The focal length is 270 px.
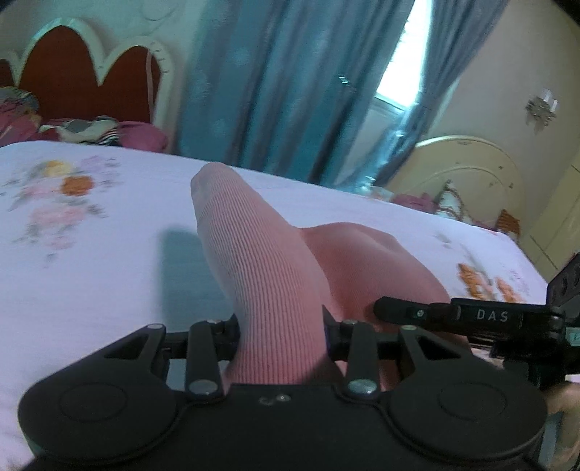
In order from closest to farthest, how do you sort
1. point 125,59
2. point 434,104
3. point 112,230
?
point 112,230, point 125,59, point 434,104

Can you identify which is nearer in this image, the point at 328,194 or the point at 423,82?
the point at 328,194

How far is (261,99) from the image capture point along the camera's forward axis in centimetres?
109.0

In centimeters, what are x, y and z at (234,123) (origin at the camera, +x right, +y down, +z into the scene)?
(-22.9, -56.4, 113.1)

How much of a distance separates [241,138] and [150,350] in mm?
1277

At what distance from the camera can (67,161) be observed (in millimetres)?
354

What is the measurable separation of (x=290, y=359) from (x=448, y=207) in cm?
169.2

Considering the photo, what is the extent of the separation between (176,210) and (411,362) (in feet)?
1.174

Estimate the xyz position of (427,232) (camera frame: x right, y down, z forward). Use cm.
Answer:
(33.8, -3.3, 57.5)

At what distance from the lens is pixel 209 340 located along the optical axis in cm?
8.7

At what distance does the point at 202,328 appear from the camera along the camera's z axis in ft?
0.319

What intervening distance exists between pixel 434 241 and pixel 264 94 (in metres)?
0.955

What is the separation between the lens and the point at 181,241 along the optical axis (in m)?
0.319

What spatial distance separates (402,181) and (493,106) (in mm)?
916

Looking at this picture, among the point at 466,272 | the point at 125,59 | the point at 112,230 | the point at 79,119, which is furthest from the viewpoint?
the point at 79,119

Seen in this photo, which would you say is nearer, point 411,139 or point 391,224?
point 391,224

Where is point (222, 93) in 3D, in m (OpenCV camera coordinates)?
(-0.276, -0.676, 1.037)

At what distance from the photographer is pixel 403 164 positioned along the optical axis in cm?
134.4

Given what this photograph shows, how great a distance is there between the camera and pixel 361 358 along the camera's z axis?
0.247 feet

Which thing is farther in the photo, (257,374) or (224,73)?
(224,73)

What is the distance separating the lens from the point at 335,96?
1093 millimetres

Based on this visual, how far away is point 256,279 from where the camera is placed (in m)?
0.120

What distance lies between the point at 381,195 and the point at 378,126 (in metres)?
0.388
